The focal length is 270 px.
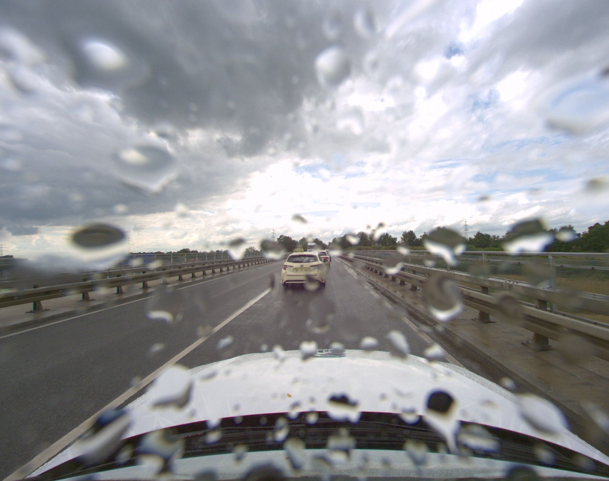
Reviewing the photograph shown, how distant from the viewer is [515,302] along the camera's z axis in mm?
3572

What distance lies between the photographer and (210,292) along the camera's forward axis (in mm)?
9941

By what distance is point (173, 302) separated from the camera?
327 inches

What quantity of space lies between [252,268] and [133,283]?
13619 mm

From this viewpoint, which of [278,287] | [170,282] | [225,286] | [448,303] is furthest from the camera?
[170,282]

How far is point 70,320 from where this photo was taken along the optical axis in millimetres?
6342

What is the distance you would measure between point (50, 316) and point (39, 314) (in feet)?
1.46

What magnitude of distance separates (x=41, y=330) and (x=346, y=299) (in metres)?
6.91

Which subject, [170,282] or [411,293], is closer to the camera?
[411,293]

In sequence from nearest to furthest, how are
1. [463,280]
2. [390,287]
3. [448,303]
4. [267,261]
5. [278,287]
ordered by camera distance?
1. [463,280]
2. [448,303]
3. [390,287]
4. [278,287]
5. [267,261]

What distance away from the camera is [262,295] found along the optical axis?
30.0 ft

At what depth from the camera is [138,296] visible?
9342 millimetres

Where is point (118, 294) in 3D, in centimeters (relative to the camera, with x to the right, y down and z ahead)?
(-623, 183, 945)

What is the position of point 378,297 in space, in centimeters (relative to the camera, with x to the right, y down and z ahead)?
(231, 174, 818)

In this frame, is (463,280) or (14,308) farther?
(14,308)

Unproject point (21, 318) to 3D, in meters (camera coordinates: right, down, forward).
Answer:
(-6.31, 1.74, 6.38)

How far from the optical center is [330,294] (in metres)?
8.81

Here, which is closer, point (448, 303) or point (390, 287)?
point (448, 303)

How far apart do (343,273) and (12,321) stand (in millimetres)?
13882

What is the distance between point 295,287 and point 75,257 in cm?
929

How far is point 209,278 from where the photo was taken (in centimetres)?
1508

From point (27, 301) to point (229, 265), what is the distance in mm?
13331

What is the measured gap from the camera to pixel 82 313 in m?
7.18
